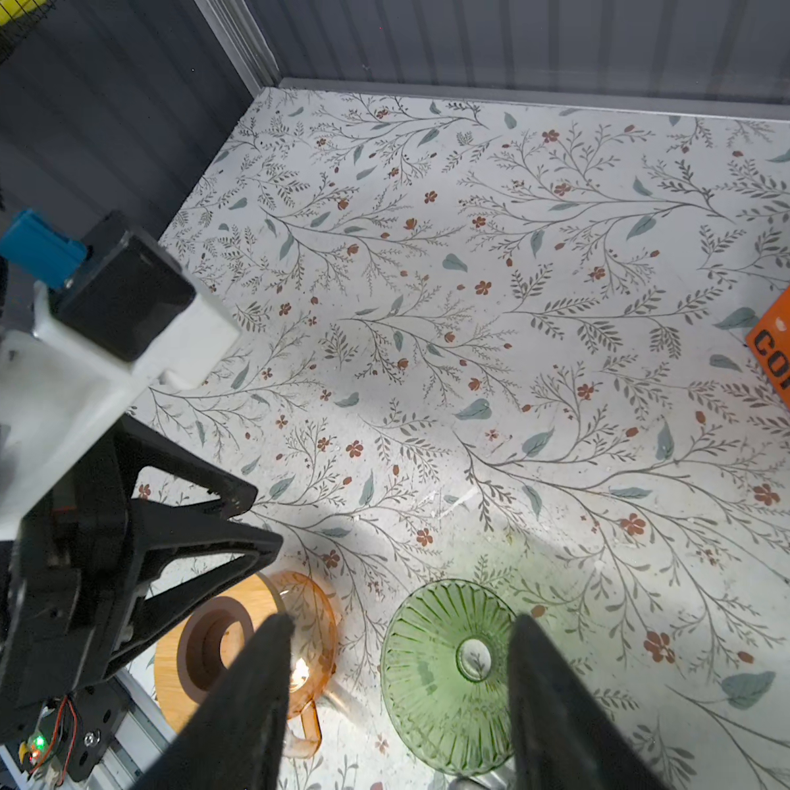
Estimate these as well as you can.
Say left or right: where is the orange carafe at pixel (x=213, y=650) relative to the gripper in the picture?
left

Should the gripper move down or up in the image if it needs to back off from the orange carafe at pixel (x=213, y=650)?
up

